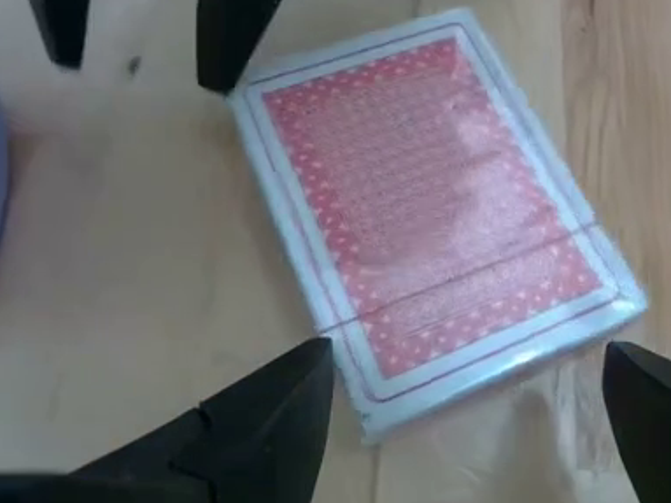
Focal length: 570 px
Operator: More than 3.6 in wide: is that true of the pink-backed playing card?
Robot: No
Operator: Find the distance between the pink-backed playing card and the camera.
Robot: It's about 4.9 in away.
